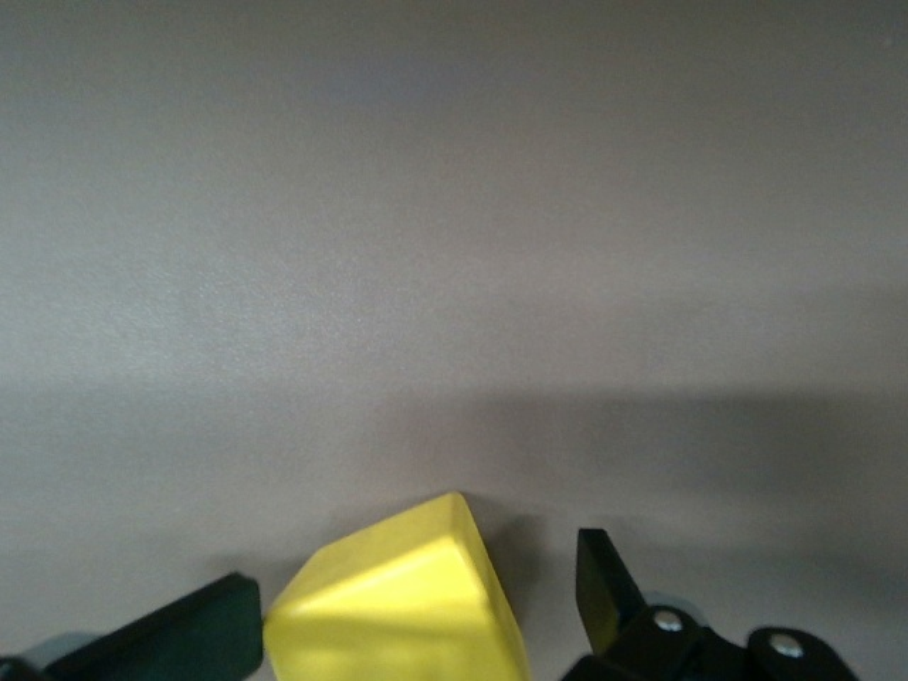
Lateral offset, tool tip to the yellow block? left by 0.3 centimeters
